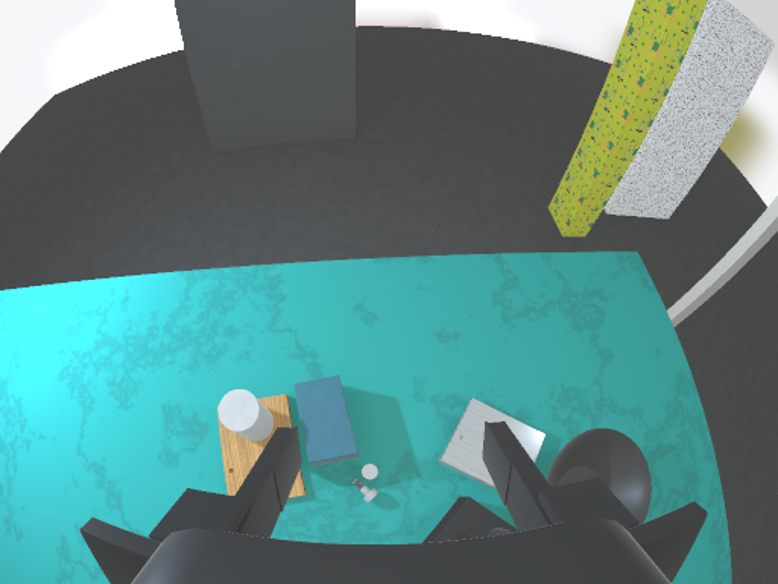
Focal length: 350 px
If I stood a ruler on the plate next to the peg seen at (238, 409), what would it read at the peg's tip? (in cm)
7 cm
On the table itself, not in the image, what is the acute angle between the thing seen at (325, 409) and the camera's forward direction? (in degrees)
20 deg
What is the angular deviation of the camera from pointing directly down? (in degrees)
33 deg
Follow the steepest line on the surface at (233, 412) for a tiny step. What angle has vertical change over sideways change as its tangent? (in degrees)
0 deg
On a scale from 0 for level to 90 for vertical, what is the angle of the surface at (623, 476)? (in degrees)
49 deg
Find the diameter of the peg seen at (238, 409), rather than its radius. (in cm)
5 cm
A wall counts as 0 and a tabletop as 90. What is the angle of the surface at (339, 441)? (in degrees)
90 deg
